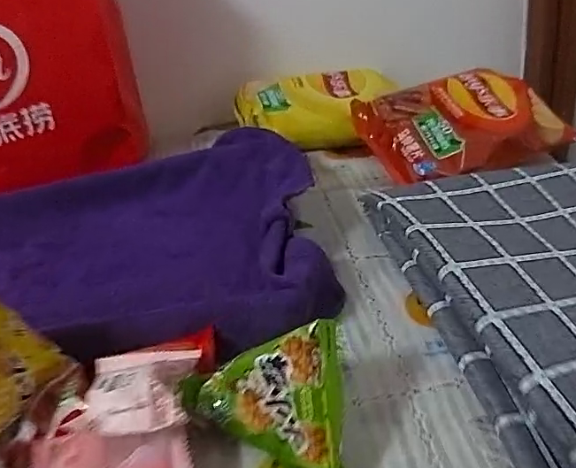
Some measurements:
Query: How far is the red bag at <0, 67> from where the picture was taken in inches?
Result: 16.5 in
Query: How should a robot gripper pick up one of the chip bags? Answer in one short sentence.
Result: Grip it gently by a sealed end so the bag doesn't burst and the chips aren't crushed.
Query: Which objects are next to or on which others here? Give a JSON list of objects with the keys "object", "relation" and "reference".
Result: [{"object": "yellow chip bag", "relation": "next to", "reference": "red chip bag"}, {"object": "green snack packet", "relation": "next to", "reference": "purple cloth"}, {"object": "grey checked cloth", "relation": "on", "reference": "patterned surface"}]
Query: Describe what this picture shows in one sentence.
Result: A folded purple cloth and a grey cloth with white grid lines lie on a patterned surface, with snack packets around them, two chip bags near the wall and a red bag with white writing on the left.
